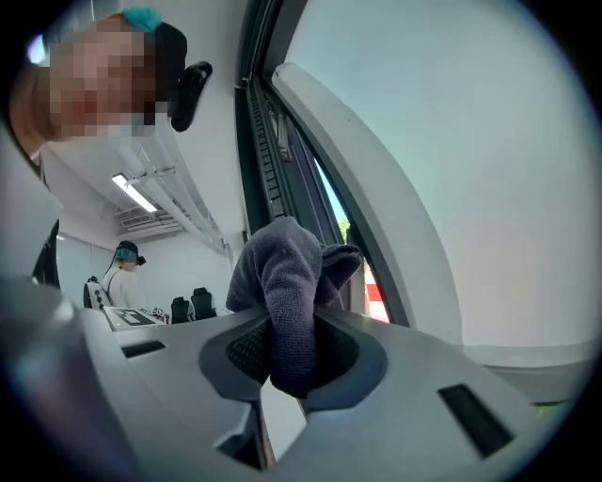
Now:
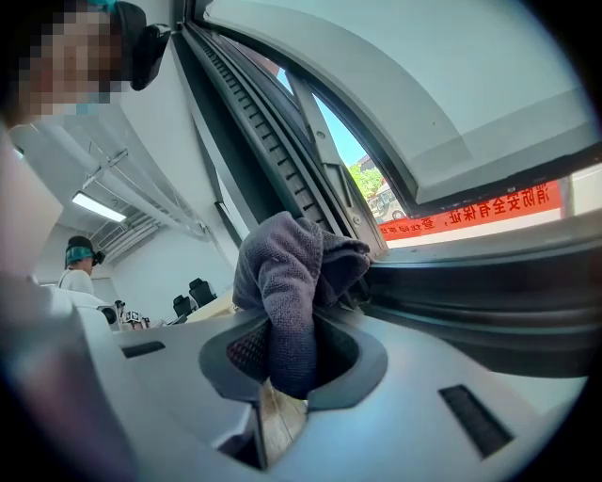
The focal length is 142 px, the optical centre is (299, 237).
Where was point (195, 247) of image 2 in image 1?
[211, 257]
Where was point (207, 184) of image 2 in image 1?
[241, 217]
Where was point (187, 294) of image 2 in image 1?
[188, 298]
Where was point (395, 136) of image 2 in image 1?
[417, 319]
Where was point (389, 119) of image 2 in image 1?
[420, 307]
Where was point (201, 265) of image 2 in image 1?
[211, 276]
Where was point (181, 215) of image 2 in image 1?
[208, 228]
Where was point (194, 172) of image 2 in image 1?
[232, 207]
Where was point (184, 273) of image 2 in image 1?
[193, 278]
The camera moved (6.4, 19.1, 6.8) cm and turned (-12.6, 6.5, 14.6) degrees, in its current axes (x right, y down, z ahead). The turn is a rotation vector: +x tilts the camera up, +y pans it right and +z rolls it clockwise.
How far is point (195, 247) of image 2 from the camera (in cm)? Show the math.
Match in image 1: (211, 257)
Lens distortion: too large to triangulate
Depth: about 313.4 cm
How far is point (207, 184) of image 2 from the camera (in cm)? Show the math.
Match in image 1: (241, 217)
Lens distortion: too large to triangulate
Depth: about 115.3 cm
